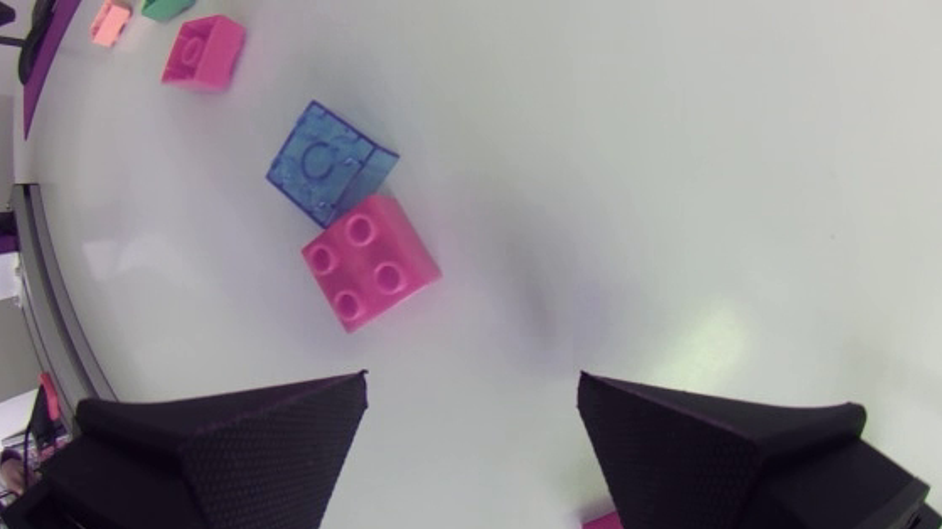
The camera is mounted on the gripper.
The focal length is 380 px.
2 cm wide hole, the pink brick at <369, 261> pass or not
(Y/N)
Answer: N.
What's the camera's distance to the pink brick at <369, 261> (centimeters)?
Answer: Approximately 10.7 cm.
